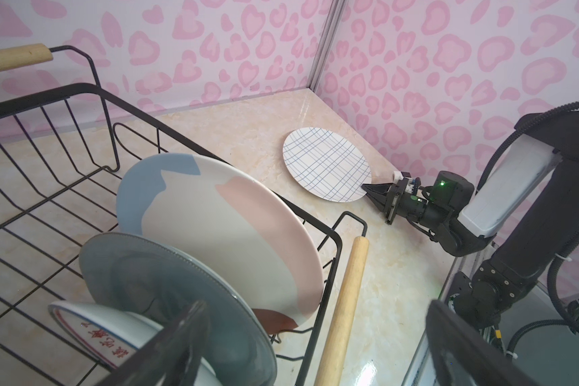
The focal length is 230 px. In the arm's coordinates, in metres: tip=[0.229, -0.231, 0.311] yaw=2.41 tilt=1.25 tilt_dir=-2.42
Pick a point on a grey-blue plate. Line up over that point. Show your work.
Grey-blue plate: at (126, 265)
Spot straight below the gripper: (252, 372)
Error right in the image ≈ -0.134 m
Error up in the image ≈ 0.072 m
Image right, in the arm's axes = (cos(yaw), sin(yaw)) = (cos(2.41), sin(2.41)) = (-0.744, 0.668)
Image up, in the arm's axes = (-sin(yaw), cos(yaw)) = (-0.668, -0.744)
Move = error right × image right + error up × image up = -0.134 × (-0.744, 0.668) + 0.072 × (-0.668, -0.744) = (0.052, -0.143) m
New position = tip + move = (0.229, -0.231) + (0.052, -0.143) = (0.281, -0.374) m
Length of the move = √(0.052² + (-0.143)²) = 0.152 m
Already lined up (within 0.02 m)? 0.152 ≥ 0.02, so no
